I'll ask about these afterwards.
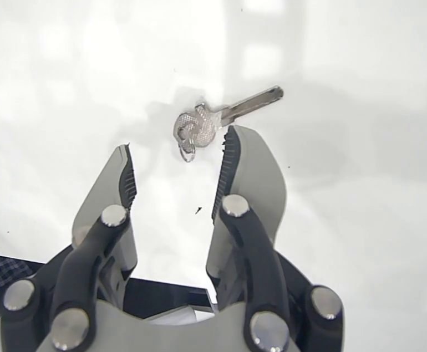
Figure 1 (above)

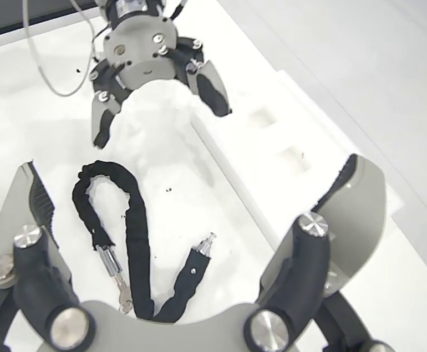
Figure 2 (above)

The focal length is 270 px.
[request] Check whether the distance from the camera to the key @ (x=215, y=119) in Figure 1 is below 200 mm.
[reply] Yes.
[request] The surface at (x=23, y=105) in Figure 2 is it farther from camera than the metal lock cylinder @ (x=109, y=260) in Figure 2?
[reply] Yes.
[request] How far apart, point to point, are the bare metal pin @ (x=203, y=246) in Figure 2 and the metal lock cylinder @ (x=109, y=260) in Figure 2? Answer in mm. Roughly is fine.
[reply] Around 139 mm.
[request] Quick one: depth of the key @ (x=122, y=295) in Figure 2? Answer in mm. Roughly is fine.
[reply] The depth is 373 mm.
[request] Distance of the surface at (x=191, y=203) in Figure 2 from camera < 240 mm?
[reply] No.
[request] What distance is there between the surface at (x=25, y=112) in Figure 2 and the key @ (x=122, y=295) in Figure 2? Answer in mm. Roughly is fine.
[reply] The distance is about 380 mm.
